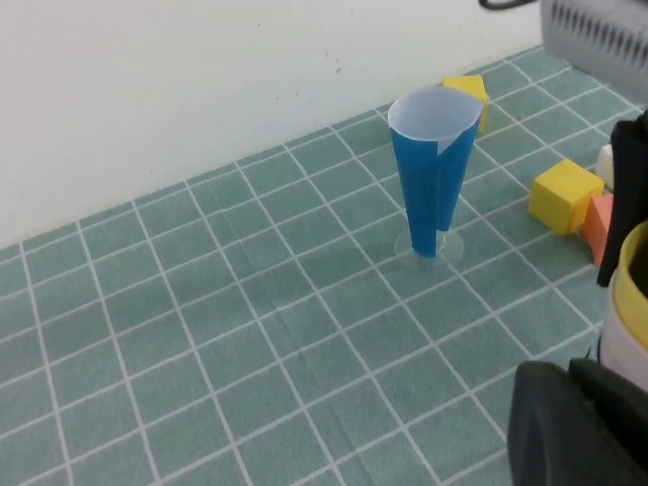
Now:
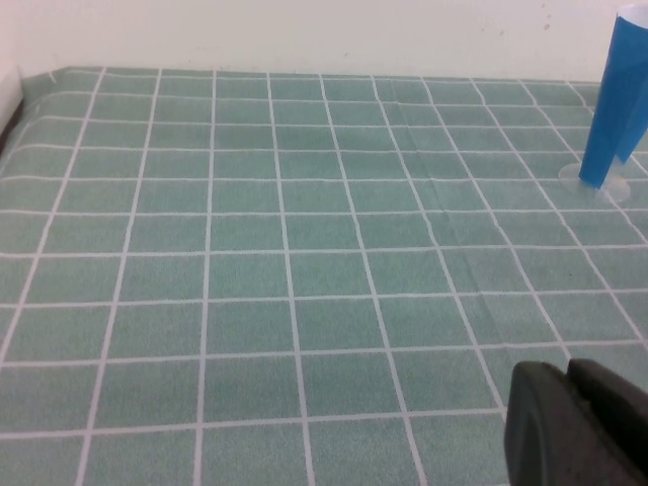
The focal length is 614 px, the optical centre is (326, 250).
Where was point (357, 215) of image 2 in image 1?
[217, 394]
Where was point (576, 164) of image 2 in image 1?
[407, 230]
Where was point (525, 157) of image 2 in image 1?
[359, 237]
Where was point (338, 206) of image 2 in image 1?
[195, 390]
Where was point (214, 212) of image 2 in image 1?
[71, 458]
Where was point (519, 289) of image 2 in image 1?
[390, 427]
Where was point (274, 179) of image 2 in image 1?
[122, 381]
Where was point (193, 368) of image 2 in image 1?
out of view
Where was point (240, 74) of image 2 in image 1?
[49, 235]
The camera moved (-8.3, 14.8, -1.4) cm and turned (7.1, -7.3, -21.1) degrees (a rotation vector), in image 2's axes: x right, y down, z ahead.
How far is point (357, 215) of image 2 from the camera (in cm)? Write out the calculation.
Same point in image 1: (217, 394)
Lens distortion: small
Corrected for the turn = (217, 394) rotated by (-7.1, 7.3, 21.1) degrees = (234, 436)
Parallax in y = 436 − 215 = 221 px
Pixels from centre = 436 − 250 = 186 px
Depth = (focal length × move down − pixels from centre × move ahead) ÷ parallax = (614 × 14.8 − 186 × (-1.4)) ÷ 221 = (9087.2 − (-260.4)) ÷ 221 = 9347.6 ÷ 221 = 42.3 cm
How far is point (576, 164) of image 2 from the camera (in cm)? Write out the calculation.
Same point in image 1: (407, 230)
Lens distortion: small
Corrected for the turn = (407, 230) rotated by (-7.1, 7.3, 21.1) degrees = (475, 351)
Parallax in y = 351 − 164 = 187 px
Pixels from centre = 351 − 250 = 101 px
Depth = (focal length × move down − pixels from centre × move ahead) ÷ parallax = (614 × 14.8 − 101 × (-1.4)) ÷ 187 = (9087.2 − (-141.4)) ÷ 187 = 9228.6 ÷ 187 = 49.4 cm
